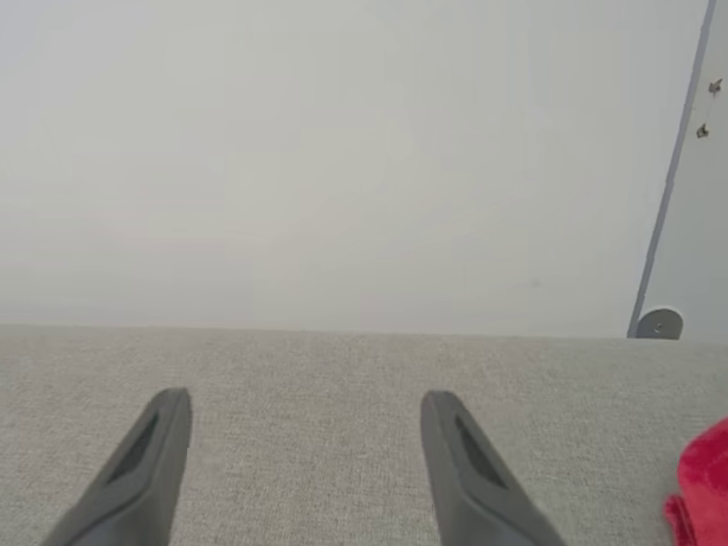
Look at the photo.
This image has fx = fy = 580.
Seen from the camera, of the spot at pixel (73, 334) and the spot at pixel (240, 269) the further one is the spot at pixel (240, 269).
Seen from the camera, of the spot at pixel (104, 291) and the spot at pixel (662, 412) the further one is the spot at pixel (104, 291).
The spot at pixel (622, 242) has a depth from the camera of 57 cm.
